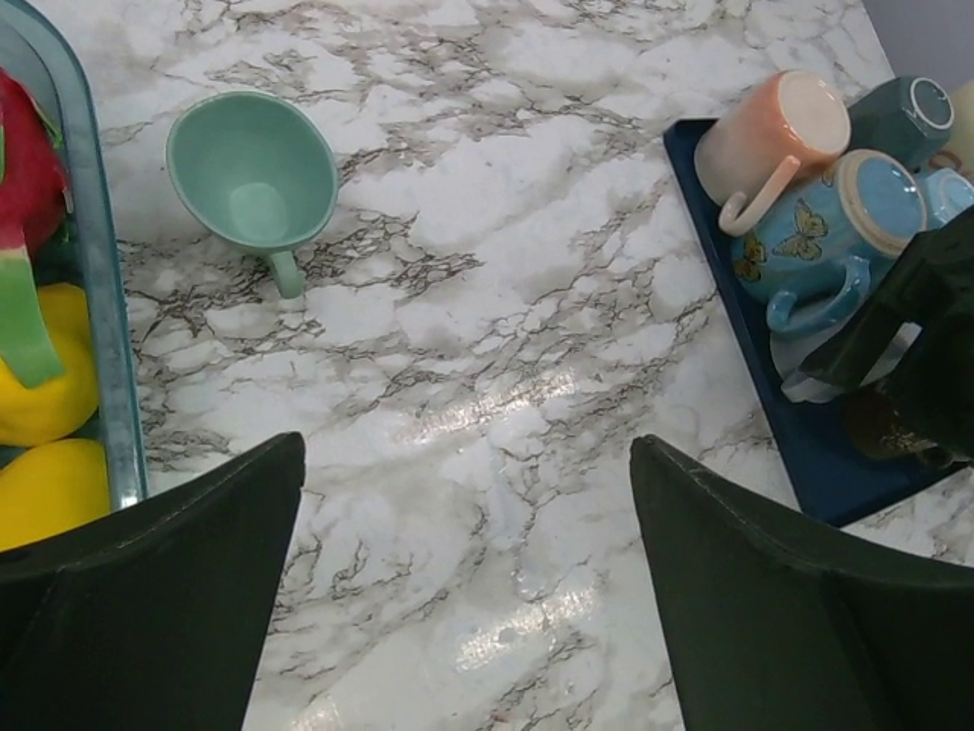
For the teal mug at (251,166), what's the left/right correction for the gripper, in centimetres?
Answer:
Left: 14.3 centimetres.
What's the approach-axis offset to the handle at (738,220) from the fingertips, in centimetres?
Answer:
~31.7 centimetres.
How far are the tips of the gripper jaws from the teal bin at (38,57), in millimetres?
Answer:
~301 millimetres.
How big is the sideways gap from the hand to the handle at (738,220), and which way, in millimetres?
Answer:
Right: 205 millimetres.
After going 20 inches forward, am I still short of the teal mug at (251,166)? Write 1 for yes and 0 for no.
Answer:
0
